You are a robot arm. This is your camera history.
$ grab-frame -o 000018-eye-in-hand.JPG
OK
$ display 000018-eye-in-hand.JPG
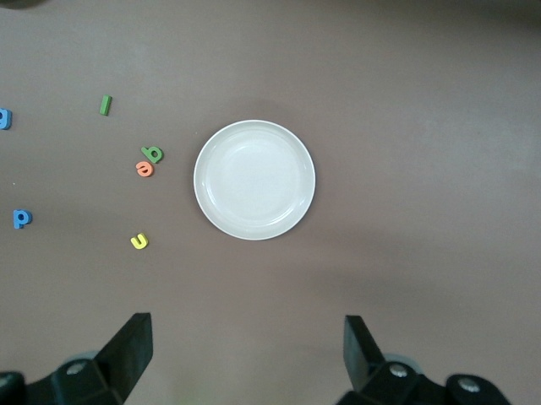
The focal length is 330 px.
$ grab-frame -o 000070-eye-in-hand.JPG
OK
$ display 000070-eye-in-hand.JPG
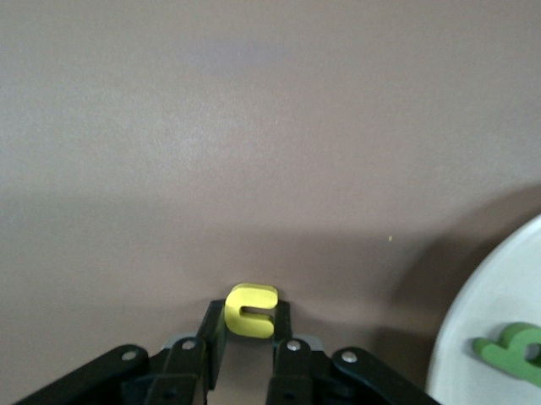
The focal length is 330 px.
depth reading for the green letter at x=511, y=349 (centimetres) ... 14.1
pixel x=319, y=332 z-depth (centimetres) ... 15.9
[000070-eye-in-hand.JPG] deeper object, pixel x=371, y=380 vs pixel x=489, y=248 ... pixel x=489, y=248
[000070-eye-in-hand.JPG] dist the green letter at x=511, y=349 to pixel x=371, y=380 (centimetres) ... 8.6
